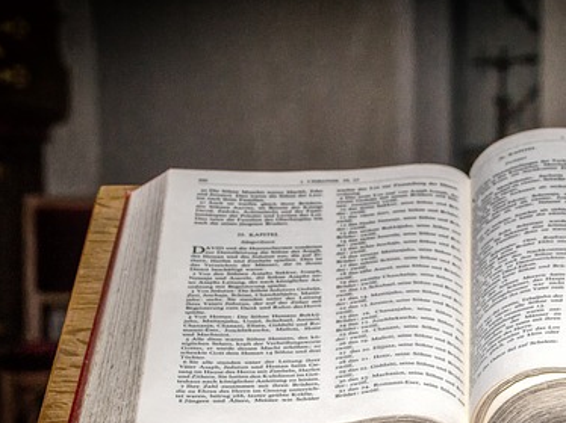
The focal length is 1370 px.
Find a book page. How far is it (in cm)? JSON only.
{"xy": [307, 299], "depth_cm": 83.6}
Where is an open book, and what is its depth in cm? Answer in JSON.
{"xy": [498, 310], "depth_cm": 82.1}
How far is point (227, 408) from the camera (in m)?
0.786
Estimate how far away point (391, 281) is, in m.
0.845
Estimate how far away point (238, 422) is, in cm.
77.9
